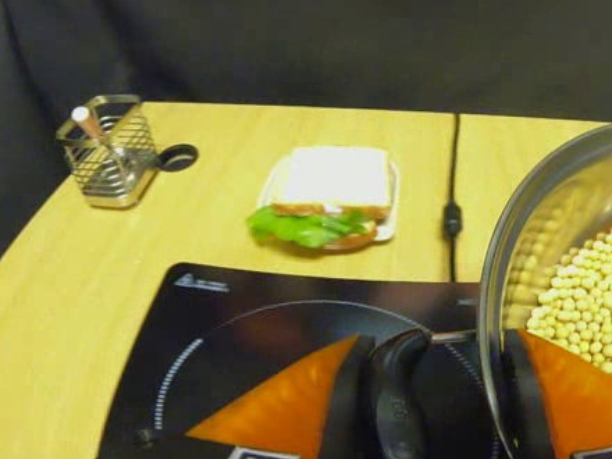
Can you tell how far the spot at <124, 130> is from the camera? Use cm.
45.6
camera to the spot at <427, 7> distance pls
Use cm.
51.4
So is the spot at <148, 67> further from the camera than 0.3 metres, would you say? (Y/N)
Y
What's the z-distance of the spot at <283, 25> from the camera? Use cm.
59.1
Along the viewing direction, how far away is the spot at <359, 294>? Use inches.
12.4
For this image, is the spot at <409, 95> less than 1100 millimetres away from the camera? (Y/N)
Y
